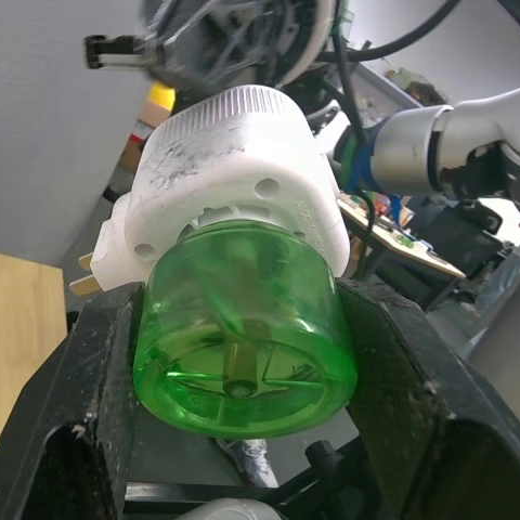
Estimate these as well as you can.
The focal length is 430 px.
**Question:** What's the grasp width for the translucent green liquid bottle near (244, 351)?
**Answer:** Approx. 3.9 centimetres.

